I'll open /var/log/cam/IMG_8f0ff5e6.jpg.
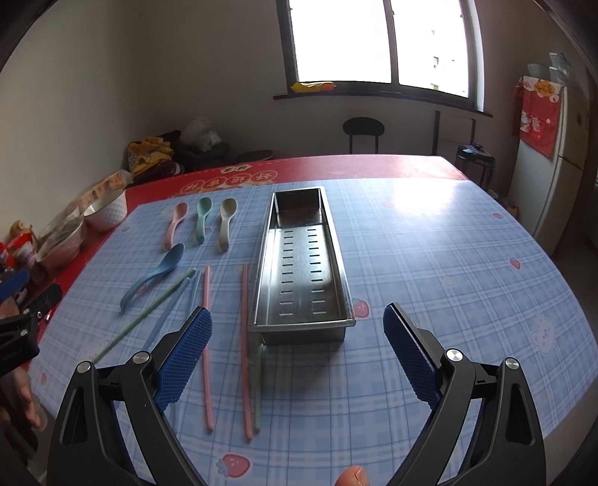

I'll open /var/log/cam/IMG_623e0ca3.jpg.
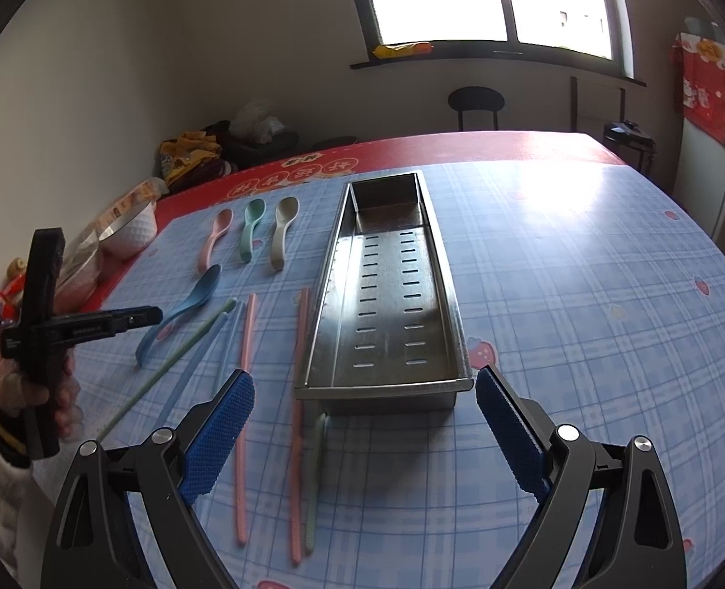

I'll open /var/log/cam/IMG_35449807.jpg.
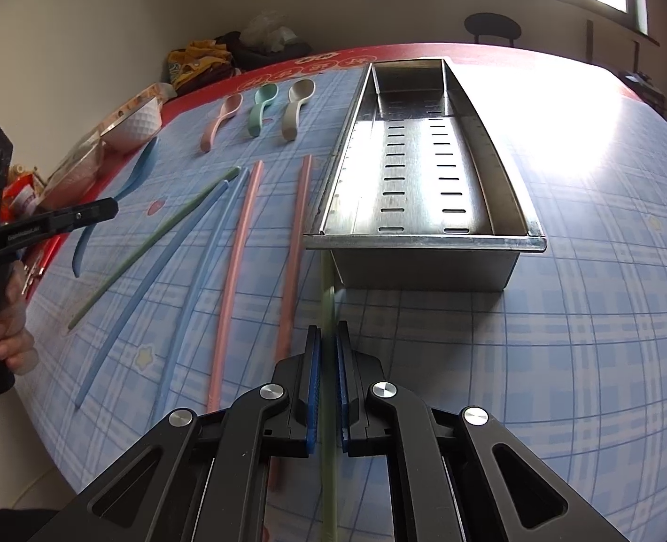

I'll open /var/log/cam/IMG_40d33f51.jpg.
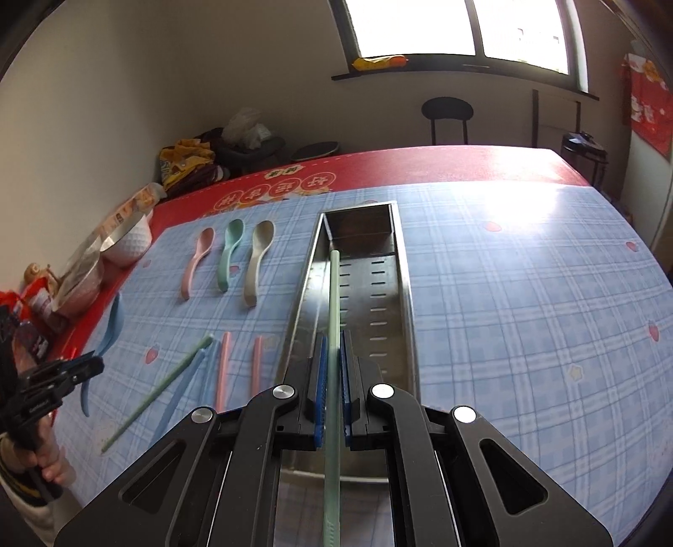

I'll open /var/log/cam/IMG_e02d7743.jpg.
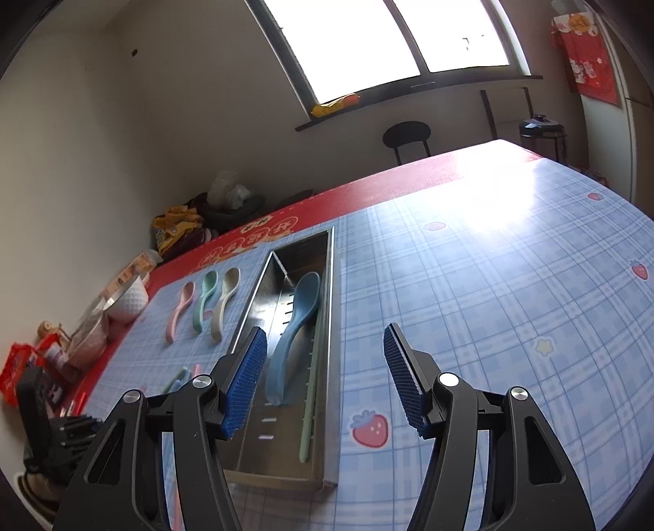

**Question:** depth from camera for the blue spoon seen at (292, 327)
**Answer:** 226 mm

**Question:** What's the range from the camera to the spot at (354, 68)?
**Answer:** 1045 mm

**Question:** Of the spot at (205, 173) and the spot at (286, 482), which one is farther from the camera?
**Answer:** the spot at (205, 173)

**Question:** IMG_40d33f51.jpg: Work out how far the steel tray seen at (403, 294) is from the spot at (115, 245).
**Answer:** 570 mm

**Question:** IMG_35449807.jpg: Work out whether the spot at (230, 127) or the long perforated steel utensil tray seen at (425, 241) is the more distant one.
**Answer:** the spot at (230, 127)

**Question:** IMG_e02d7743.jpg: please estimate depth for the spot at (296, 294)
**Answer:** 273 mm

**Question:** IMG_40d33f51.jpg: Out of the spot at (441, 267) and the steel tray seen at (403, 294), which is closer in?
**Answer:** the steel tray seen at (403, 294)

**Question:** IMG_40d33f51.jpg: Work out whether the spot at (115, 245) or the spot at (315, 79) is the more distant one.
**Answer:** the spot at (315, 79)

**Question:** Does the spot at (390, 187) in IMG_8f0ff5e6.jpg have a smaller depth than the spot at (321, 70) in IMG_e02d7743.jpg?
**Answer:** yes

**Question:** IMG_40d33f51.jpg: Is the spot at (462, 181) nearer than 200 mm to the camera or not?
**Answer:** no

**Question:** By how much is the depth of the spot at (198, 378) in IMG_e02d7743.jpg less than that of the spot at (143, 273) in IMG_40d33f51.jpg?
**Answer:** 344 mm

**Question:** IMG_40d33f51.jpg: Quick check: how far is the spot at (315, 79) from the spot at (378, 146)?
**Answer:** 470 mm

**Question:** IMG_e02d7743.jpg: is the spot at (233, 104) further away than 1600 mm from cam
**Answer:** no

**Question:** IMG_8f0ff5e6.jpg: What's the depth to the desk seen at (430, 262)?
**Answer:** 286 mm

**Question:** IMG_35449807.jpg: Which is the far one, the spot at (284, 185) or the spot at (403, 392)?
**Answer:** the spot at (284, 185)

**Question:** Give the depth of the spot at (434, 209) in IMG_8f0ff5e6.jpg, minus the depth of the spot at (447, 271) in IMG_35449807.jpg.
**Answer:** 274 mm

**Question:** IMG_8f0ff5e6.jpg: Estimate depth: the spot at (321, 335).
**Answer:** 210 mm

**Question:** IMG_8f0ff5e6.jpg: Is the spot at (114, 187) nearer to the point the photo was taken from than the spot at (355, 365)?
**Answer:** no

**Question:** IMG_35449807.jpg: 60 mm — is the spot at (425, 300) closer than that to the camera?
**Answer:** no

